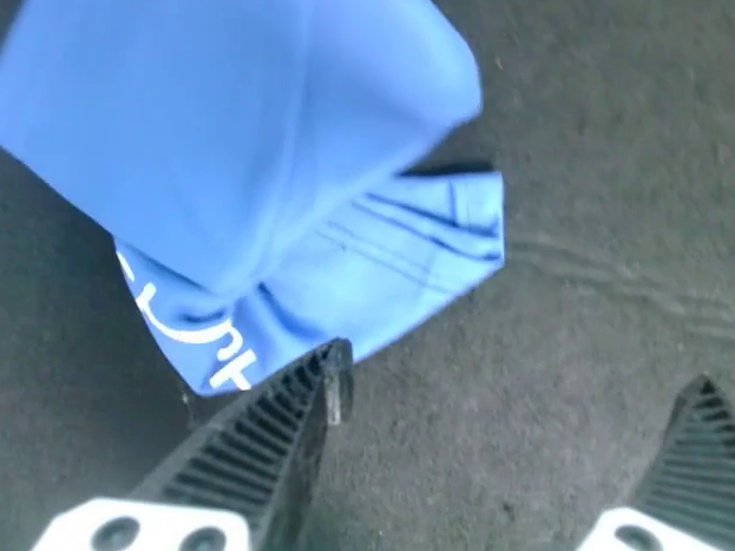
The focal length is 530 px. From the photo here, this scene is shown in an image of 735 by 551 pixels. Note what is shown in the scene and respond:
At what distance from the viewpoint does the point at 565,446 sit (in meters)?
0.227

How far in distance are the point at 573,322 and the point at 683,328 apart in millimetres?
43

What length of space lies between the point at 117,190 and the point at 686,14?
0.224m

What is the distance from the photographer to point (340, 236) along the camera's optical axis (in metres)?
0.216

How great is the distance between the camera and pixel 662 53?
7.78 inches

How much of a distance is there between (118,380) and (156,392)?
0.67 inches

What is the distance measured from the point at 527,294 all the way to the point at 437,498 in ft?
0.318

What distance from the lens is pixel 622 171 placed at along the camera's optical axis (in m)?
0.207

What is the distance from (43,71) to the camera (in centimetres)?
20.8

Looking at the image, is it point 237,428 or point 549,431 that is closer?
point 237,428

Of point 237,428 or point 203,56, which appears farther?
point 203,56

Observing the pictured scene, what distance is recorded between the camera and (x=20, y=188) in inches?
8.78

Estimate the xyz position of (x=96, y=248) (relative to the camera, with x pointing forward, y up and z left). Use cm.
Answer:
(22.5, 1.1, 11.4)

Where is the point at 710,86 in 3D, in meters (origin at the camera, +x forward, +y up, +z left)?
(0.199, 0.070, -0.127)

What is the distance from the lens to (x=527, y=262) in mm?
215

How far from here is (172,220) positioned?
0.211 metres

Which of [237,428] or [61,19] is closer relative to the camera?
[237,428]

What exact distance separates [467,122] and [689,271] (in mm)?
105

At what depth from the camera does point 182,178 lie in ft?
0.687

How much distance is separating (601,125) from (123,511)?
19.9cm

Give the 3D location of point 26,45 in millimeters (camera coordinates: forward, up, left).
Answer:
(207, 90, 133)
